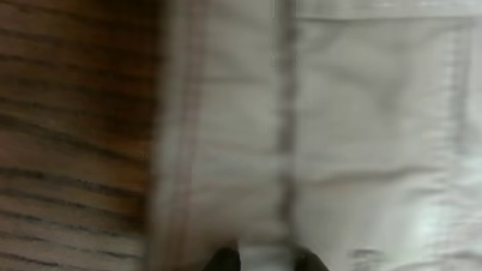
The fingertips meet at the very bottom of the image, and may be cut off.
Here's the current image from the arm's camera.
What's the forward offset of the cloth at column 408, row 115 from the fingertips along the tool axis (cm)?
Answer: 1.5 cm
Which way to the cloth at column 408, row 115 from the tool tip, left or right?
Answer: right
Estimate the vertical offset, in the tool frame, from the end-effector axis to the cloth at column 408, row 115. In cm, please.
Answer: 3.4 cm up
